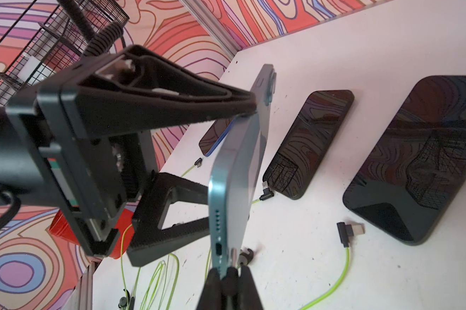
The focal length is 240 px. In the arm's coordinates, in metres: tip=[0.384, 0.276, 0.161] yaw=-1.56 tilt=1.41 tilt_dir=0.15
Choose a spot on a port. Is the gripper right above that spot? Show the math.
Port: at (217, 248)
Spot straight below the gripper: (233, 280)
Offset right in the picture ~ 0.003 m
Offset up in the picture ~ 0.006 m
Picture right, in the arm's axes = (cos(yaw), sin(yaw)) = (cos(-1.56), sin(-1.56)) = (0.011, -1.000)
Picture up, in the arm's axes = (-sin(yaw), cos(yaw)) = (1.000, 0.011)
Move = offset right * picture right + offset up * picture up = 0.003 * (0.011, -1.000) + 0.006 * (1.000, 0.011) = (0.006, -0.003) m
Goal = tip + move = (0.384, 0.276) + (0.006, -0.003) = (0.390, 0.273) m
Distance to move = sqrt(0.006**2 + (-0.003)**2) = 0.007 m
Lined up (within 0.02 m)? 0.007 < 0.02, so yes
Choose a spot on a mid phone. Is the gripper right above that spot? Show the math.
Mid phone: at (312, 142)
Spot straight below the gripper: (233, 280)
Offset right in the picture ~ 0.018 m
Offset up in the picture ~ 0.198 m
Picture right, in the arm's axes = (cos(yaw), sin(yaw)) = (cos(-1.56), sin(-1.56)) = (0.011, -1.000)
Picture up, in the arm's axes = (-sin(yaw), cos(yaw)) = (1.000, 0.011)
Move = offset right * picture right + offset up * picture up = 0.018 * (0.011, -1.000) + 0.198 * (1.000, 0.011) = (0.198, -0.016) m
Goal = tip + move = (0.384, 0.276) + (0.198, -0.016) = (0.582, 0.260) m
Distance to move = sqrt(0.198**2 + (-0.016)**2) = 0.199 m
Lined up (within 0.02 m)? 0.199 >= 0.02, so no
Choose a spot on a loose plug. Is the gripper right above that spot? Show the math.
Loose plug: at (346, 231)
Spot straight below the gripper: (233, 280)
Offset right in the picture ~ 0.017 m
Offset up in the picture ~ 0.081 m
Picture right, in the arm's axes = (cos(yaw), sin(yaw)) = (cos(-1.56), sin(-1.56)) = (0.011, -1.000)
Picture up, in the arm's axes = (-sin(yaw), cos(yaw)) = (1.000, 0.011)
Move = offset right * picture right + offset up * picture up = 0.017 * (0.011, -1.000) + 0.081 * (1.000, 0.011) = (0.081, -0.016) m
Goal = tip + move = (0.384, 0.276) + (0.081, -0.016) = (0.465, 0.260) m
Distance to move = sqrt(0.081**2 + (-0.016)**2) = 0.083 m
Lined up (within 0.02 m)? 0.083 >= 0.02, so no
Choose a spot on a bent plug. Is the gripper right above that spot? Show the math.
Bent plug: at (265, 193)
Spot straight below the gripper: (233, 280)
Offset right in the picture ~ -0.062 m (measured parallel to the ground, though from here the point appears right of the landing spot)
Offset up in the picture ~ 0.166 m
Picture right, in the arm's axes = (cos(yaw), sin(yaw)) = (cos(-1.56), sin(-1.56)) = (0.011, -1.000)
Picture up, in the arm's axes = (-sin(yaw), cos(yaw)) = (1.000, 0.011)
Move = offset right * picture right + offset up * picture up = -0.062 * (0.011, -1.000) + 0.166 * (1.000, 0.011) = (0.165, 0.064) m
Goal = tip + move = (0.384, 0.276) + (0.165, 0.064) = (0.549, 0.340) m
Distance to move = sqrt(0.165**2 + 0.064**2) = 0.177 m
Lined up (within 0.02 m)? 0.177 >= 0.02, so no
